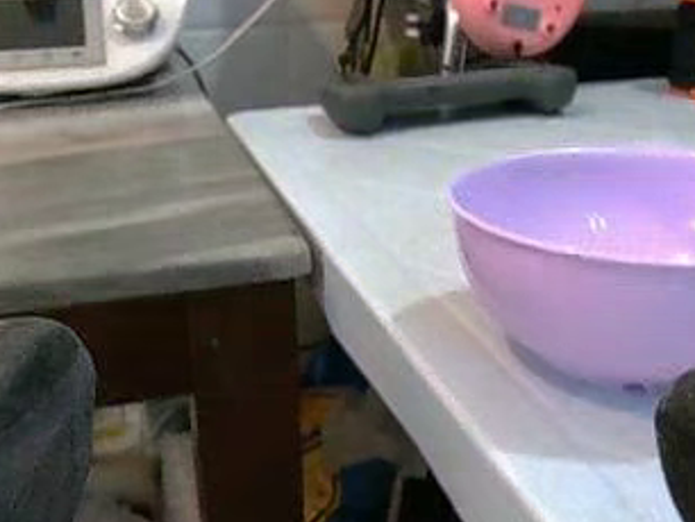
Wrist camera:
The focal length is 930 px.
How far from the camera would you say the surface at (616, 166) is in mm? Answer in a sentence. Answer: The range from the camera to the surface at (616, 166) is 402 mm.
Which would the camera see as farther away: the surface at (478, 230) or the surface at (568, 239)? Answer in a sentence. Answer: Checking the surface at (478, 230) against the surface at (568, 239), the farther from the camera turns out to be the surface at (568, 239).
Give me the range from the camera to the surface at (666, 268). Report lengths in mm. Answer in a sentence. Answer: The picture puts the surface at (666, 268) at a depth of 275 mm.
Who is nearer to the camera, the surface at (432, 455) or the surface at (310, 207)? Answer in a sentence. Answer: The surface at (432, 455) and the surface at (310, 207) differ in depth, and the closer of them is the surface at (432, 455).
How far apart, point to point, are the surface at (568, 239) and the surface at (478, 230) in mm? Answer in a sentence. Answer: The 3D distance between the surface at (568, 239) and the surface at (478, 230) comes to 86 mm.
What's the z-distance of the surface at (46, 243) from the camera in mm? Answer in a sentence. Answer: By my estimate, the surface at (46, 243) is 491 mm from the camera.
